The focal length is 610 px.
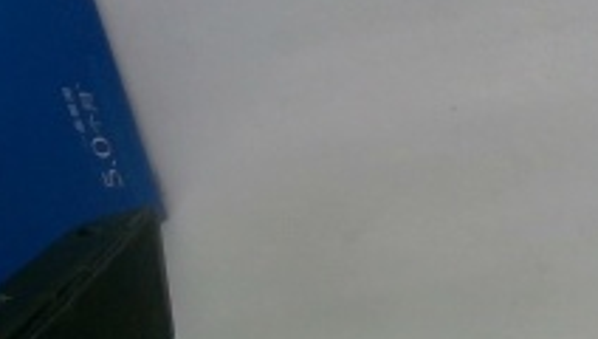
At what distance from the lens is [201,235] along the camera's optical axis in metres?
0.234

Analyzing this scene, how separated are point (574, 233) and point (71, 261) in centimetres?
17.8

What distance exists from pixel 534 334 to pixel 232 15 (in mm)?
158

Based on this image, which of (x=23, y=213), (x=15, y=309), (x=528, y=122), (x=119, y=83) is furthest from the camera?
(x=119, y=83)

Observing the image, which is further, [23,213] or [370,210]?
[370,210]

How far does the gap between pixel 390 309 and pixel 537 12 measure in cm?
11.7

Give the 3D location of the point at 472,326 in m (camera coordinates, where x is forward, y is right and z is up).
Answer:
(0.222, 0.065, -0.059)

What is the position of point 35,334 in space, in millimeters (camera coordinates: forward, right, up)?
(67, -27, -17)

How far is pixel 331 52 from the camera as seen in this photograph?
0.691 ft

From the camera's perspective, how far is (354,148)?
216mm

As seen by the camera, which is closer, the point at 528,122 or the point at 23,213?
the point at 23,213

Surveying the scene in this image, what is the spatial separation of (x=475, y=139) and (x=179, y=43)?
0.108m

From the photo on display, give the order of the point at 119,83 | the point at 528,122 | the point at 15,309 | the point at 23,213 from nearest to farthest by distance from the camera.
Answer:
the point at 15,309 < the point at 23,213 < the point at 528,122 < the point at 119,83

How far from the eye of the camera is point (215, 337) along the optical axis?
0.243m

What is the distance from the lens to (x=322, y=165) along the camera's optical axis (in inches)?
8.65

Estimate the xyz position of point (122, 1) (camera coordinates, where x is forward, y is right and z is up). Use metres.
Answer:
(0.221, -0.059, 0.057)

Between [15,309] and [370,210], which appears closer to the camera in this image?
[15,309]

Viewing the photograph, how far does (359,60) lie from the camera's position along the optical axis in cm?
20.9

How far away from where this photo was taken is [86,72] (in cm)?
20.4

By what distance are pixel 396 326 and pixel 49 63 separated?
0.478ft

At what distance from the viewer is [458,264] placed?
21.8cm

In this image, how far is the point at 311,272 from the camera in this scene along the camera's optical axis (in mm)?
229

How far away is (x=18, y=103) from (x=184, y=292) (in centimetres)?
10.0
